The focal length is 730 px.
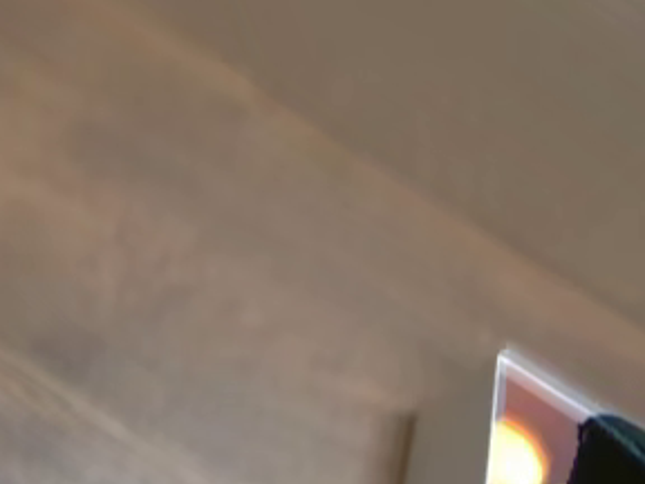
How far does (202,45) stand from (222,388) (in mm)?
347

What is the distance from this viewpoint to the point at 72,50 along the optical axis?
1.893 ft

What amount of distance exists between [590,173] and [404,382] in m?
0.27

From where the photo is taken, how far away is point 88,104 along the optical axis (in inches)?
21.67

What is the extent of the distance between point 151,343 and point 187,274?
6.4 centimetres

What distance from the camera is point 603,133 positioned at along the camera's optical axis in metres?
0.64

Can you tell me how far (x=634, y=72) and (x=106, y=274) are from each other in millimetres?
439

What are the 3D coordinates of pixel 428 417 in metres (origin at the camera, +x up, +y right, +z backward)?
(-0.118, 0.069, -0.517)

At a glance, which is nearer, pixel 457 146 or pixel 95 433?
pixel 95 433

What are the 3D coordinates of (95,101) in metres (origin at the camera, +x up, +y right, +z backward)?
(0.111, -0.181, -0.555)

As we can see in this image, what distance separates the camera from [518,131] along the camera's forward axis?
2.161 feet

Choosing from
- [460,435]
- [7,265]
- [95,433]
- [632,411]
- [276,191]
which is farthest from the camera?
[632,411]

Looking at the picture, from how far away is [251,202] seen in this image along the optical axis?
579mm

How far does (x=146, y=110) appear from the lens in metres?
0.58

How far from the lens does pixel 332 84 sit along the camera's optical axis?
667mm

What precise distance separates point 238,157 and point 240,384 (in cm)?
20.9

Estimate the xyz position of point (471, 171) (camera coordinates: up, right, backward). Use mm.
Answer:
(67, 135, -696)

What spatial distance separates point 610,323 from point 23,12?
604 mm

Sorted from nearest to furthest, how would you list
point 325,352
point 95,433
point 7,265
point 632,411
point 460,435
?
point 95,433 → point 7,265 → point 460,435 → point 325,352 → point 632,411

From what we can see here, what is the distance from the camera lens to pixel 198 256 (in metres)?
0.52

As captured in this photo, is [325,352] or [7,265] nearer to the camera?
[7,265]

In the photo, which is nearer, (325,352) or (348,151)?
(325,352)

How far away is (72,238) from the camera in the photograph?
471 mm
